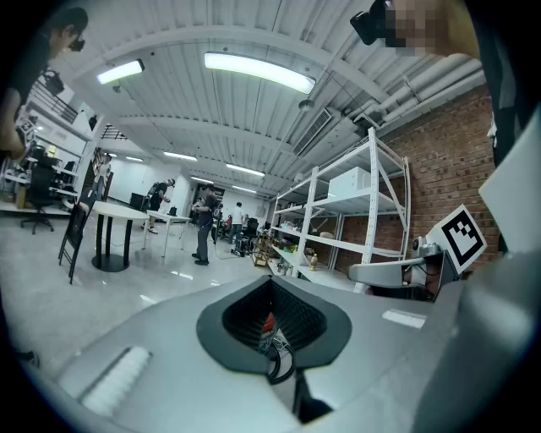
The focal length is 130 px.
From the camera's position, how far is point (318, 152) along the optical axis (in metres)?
2.215

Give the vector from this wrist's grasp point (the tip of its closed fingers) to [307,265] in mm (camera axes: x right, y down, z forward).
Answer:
(485, 639, 1493)

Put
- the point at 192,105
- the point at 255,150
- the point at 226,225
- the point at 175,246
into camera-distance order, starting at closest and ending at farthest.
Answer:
the point at 192,105 → the point at 175,246 → the point at 255,150 → the point at 226,225

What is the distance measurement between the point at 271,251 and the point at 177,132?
13.388 ft

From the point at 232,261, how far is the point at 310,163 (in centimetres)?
320.7

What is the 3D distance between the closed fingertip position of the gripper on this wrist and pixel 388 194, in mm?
1811

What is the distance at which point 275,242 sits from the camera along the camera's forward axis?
2842mm

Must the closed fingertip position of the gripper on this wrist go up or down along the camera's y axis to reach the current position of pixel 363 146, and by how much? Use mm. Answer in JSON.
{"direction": "up", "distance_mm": 649}

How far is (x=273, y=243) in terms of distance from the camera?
10.196 feet

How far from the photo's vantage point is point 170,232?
3.483 meters

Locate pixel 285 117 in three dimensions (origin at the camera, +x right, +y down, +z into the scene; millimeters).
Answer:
(263, -1704, 1921)

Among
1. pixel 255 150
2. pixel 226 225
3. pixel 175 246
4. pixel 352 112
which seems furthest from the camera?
pixel 226 225

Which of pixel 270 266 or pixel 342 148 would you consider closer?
pixel 342 148

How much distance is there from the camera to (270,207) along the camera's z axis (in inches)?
245.20

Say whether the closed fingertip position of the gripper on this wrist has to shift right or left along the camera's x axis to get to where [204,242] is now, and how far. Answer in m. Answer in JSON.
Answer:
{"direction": "left", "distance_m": 1.258}

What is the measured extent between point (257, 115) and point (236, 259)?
3173 millimetres

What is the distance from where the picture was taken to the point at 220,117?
6.831ft

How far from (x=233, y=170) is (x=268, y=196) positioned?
2.033 m

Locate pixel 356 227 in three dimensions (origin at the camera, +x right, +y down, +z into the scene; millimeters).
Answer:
(1170, 175, 1547)

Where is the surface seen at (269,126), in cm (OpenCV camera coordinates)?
(-2.1, -173.2, 223.3)

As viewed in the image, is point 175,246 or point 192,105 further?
point 175,246

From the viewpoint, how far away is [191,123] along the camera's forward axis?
2.147 meters

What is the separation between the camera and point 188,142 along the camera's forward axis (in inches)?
122.38

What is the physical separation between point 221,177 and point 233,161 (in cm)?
146.2

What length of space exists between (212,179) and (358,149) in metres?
5.384

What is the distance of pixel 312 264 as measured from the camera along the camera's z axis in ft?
4.667
